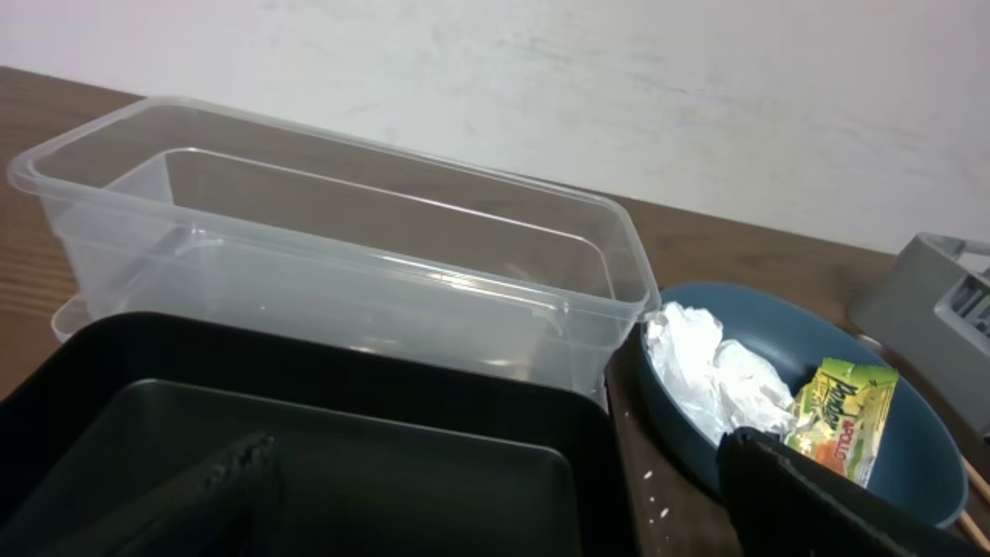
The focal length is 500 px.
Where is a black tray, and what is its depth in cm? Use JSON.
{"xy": [356, 449], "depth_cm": 26.2}
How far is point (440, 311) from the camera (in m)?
0.26
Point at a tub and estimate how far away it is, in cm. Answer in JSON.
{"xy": [342, 246], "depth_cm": 24.2}
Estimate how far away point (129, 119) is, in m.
0.29
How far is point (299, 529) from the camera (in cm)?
22.3
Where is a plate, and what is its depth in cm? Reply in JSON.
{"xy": [758, 322], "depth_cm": 40.2}
